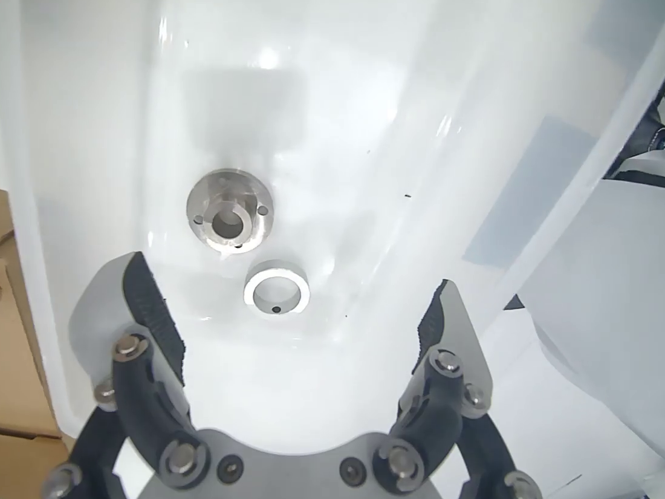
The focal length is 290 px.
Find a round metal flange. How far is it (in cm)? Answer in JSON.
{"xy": [229, 205], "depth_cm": 16.7}
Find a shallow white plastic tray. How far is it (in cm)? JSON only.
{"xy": [428, 112], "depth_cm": 17.1}
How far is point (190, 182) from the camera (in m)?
0.18
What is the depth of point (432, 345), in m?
0.10
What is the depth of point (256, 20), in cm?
14.2
